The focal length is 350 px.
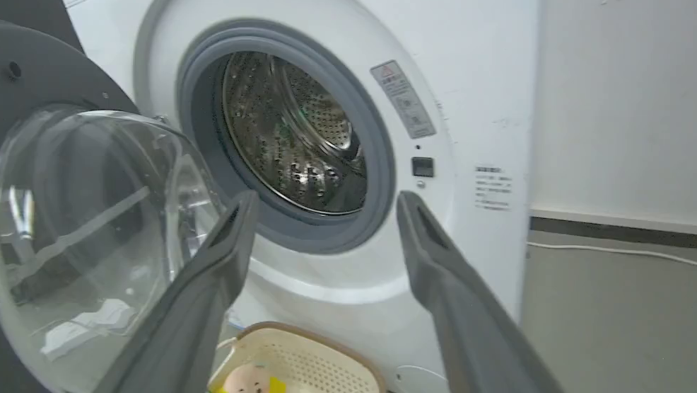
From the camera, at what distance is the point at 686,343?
63.9cm

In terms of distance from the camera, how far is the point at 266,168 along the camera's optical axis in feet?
2.115

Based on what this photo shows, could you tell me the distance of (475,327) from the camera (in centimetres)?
6.8

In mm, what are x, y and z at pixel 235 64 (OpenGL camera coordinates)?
(-172, 199, -500)

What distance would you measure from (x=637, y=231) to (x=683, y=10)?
45.7 cm

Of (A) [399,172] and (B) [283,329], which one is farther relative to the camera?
(B) [283,329]

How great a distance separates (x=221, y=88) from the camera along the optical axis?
0.509 metres

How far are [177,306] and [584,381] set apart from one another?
76.1cm

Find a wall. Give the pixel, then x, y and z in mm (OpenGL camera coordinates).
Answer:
(645, 70), at (544, 231, -653)

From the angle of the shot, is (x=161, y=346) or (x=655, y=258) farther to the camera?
(x=655, y=258)

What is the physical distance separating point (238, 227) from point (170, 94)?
0.477 m

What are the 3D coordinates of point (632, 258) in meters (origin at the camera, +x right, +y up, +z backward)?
(0.627, -0.137, -0.811)

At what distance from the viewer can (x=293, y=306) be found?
608 millimetres

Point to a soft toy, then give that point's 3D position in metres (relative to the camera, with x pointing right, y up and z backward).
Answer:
(252,390), at (-0.155, -0.311, -0.551)

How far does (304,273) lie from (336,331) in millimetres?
113

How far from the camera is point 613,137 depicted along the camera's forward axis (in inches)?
29.00

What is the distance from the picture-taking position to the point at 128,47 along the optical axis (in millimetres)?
439

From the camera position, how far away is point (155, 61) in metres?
0.456

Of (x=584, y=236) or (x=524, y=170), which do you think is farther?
(x=584, y=236)
